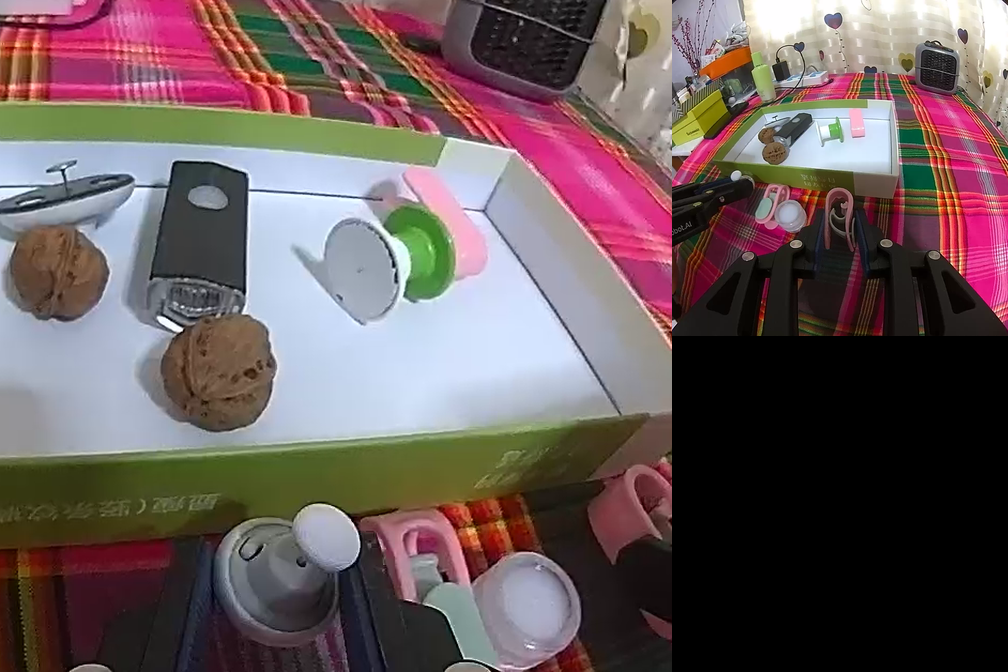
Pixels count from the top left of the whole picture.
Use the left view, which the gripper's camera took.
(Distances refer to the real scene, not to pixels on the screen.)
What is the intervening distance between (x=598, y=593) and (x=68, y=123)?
0.742 ft

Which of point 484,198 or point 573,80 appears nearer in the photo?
point 484,198

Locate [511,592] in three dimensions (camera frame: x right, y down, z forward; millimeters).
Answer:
(42, 58, 141)

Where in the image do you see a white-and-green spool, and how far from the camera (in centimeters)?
[388,261], 19.9 centimeters

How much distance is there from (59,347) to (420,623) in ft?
0.419

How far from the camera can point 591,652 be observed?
0.508ft

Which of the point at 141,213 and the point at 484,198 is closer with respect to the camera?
the point at 141,213

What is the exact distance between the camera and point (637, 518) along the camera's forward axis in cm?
15.6

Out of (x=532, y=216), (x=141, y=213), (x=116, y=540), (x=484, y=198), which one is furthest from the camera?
(x=484, y=198)

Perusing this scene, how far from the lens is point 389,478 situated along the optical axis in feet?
0.490

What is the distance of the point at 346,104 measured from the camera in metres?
0.341

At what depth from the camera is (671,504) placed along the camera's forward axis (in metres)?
0.164

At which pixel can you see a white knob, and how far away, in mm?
(280, 583), 108 mm

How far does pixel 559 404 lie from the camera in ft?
0.723

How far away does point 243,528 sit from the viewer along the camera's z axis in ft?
0.386

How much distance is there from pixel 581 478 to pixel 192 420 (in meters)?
0.119

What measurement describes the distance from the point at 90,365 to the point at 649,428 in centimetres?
16.3

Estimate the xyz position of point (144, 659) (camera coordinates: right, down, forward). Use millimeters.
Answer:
(-25, 43, 77)

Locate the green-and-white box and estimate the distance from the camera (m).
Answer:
(167, 502), 0.130 m

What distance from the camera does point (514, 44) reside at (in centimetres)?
43.8
